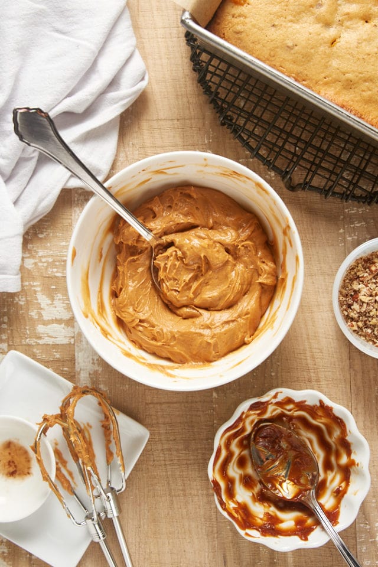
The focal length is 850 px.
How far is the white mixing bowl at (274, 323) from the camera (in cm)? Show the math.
Edges: (185, 150), (185, 391)
Physical size ≈ 17.8 cm
Size in pixels = 391 − 150 = 241 px
Distance = focal length × physical size ÷ size in pixels = 850 × 17.8 ÷ 241 = 62.8 cm
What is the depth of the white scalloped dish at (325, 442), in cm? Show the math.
Edges: (282, 387), (282, 551)
Physical size ≈ 12.8 cm
Size in pixels = 551 − 387 = 164 px
Distance = focal length × physical size ÷ size in pixels = 850 × 12.8 ÷ 164 = 66.3 cm
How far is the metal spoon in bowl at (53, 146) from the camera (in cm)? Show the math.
Edges: (13, 124), (153, 235)
Physical size ≈ 12.1 cm
Size in pixels = √((153 − 13)² + (235 − 124)²) = 179 px
Distance = focal length × physical size ÷ size in pixels = 850 × 12.1 ÷ 179 = 57.5 cm
